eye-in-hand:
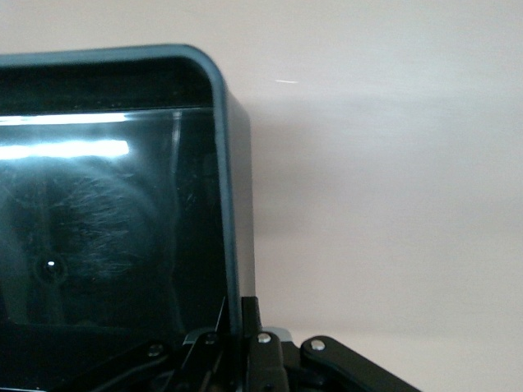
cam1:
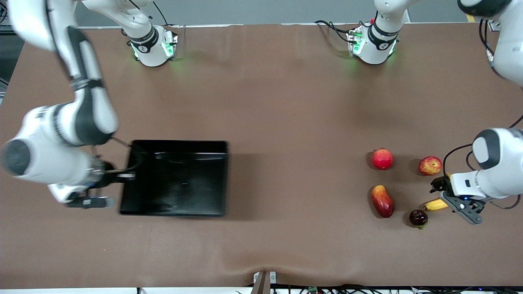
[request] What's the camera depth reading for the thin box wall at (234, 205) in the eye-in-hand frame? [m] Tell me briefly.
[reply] About 0.117 m.
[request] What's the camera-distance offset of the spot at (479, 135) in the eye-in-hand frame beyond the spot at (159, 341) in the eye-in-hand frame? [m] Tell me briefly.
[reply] 0.203 m, approximately.
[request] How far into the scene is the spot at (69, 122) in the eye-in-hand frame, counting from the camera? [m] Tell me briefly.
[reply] The camera is 0.212 m from the spot at (69, 122) in the eye-in-hand frame.
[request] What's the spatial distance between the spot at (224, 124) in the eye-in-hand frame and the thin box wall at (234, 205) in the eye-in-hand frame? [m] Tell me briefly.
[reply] The distance is about 0.030 m.
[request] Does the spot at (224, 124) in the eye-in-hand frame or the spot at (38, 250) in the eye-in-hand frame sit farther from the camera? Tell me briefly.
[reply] Looks like the spot at (38, 250) in the eye-in-hand frame.
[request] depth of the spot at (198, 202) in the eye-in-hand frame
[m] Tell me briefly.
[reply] About 0.215 m from the camera.
